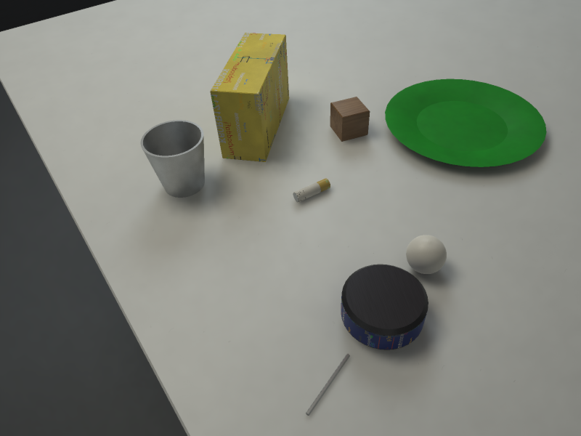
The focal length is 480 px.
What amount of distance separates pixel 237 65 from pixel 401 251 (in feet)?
1.106

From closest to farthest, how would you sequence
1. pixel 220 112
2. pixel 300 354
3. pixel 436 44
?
pixel 300 354 < pixel 220 112 < pixel 436 44

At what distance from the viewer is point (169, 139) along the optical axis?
64.0cm

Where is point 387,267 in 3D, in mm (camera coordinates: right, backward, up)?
(101, -495, -51)

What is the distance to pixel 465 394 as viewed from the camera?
1.419ft

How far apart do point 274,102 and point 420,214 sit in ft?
0.875

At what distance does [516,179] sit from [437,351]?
0.959 ft

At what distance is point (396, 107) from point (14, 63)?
29.34 inches

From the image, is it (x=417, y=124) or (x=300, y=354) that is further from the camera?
(x=417, y=124)

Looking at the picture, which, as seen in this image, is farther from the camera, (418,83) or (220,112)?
(418,83)

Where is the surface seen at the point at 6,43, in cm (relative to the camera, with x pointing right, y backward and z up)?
(-59.6, -100.0, 36.6)

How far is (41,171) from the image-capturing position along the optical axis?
2.030m

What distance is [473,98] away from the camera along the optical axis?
2.496ft

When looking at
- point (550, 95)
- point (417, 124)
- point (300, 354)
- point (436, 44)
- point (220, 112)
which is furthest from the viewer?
point (436, 44)

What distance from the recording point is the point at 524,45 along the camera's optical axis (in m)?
0.893

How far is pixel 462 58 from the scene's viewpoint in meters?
0.868

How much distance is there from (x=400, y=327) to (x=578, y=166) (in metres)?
0.390

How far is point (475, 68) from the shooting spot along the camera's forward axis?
84.1 cm

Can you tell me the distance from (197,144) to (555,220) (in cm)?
44.7

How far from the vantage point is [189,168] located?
23.64 inches

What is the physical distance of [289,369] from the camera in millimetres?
457

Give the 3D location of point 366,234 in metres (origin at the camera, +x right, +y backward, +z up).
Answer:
(0.092, -0.575, -0.020)
